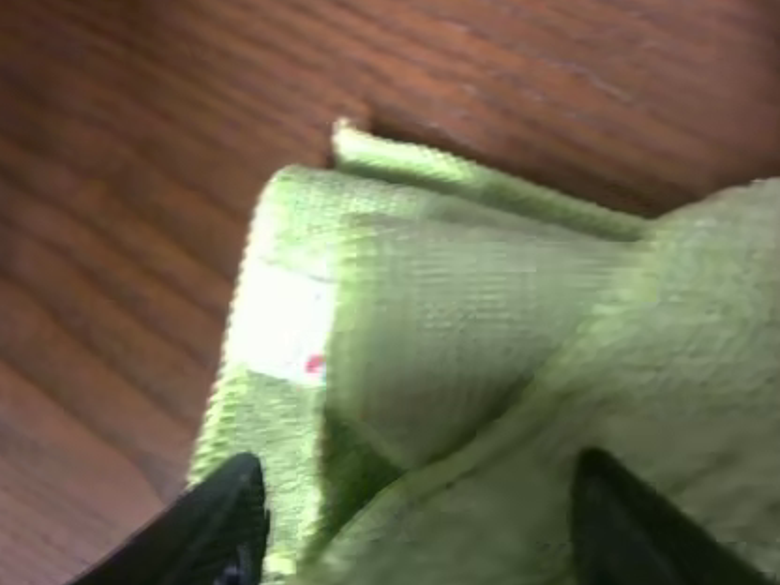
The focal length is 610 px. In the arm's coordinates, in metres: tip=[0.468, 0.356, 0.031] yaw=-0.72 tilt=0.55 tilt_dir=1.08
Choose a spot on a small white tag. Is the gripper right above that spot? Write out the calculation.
Small white tag: pixel (285, 323)
Where the gripper would land: (416, 488)
Offset right in the picture: about -0.029 m
Offset up in the picture: about 0.028 m
Picture right, in the arm's axes = (cos(yaw), sin(yaw)) = (cos(-0.72), sin(-0.72)) = (0.752, -0.659)
Picture up, in the arm's axes = (-sin(yaw), cos(yaw)) = (0.659, 0.752)
Move = offset right * picture right + offset up * picture up = -0.029 * (0.752, -0.659) + 0.028 * (0.659, 0.752) = (-0.003, 0.040) m
Goal = tip + move = (0.468, 0.356) + (-0.003, 0.040) = (0.465, 0.396) m
Distance to move = sqrt((-0.003)^2 + 0.040^2) = 0.040 m
Lined up (within 0.02 m)? 0.040 >= 0.02, so no
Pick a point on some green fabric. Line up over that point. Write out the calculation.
Green fabric: pixel (760, 342)
Where the gripper would land: (416, 488)
Offset right in the picture: about 0.057 m
Offset up in the picture: about 0.025 m
Picture right, in the arm's axes = (cos(yaw), sin(yaw)) = (cos(-0.72), sin(-0.72)) = (0.752, -0.659)
Picture up, in the arm's axes = (-sin(yaw), cos(yaw)) = (0.659, 0.752)
Move = offset right * picture right + offset up * picture up = 0.057 * (0.752, -0.659) + 0.025 * (0.659, 0.752) = (0.059, -0.019) m
Goal = tip + move = (0.468, 0.356) + (0.059, -0.019) = (0.527, 0.337) m
Distance to move = sqrt(0.059^2 + (-0.019)^2) = 0.062 m
Lined up before moving (within 0.02 m)? 0.062 >= 0.02, so no
